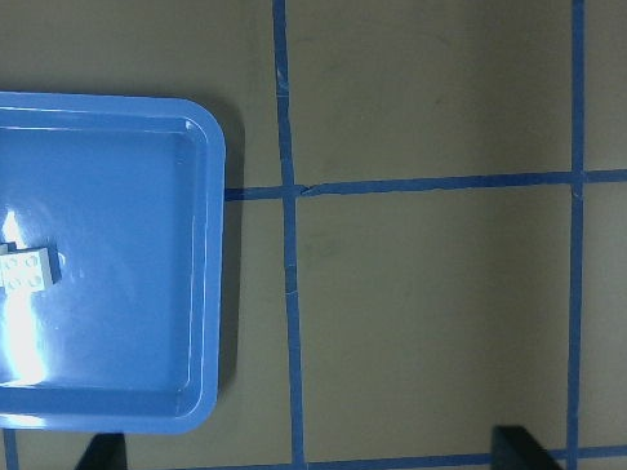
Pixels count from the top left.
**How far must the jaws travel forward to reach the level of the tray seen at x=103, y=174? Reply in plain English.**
Measured along the approach axis, the fingertips are short of the tray seen at x=103, y=174 by 33.7 centimeters.

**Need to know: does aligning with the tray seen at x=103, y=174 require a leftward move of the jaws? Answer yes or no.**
Yes.

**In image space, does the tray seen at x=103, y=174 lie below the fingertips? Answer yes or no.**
No.

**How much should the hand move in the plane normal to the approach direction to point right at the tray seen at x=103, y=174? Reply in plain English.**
Aligning the claw with the tray seen at x=103, y=174 in the end effector's frame takes 14.1 centimeters left and 6.2 centimeters up.

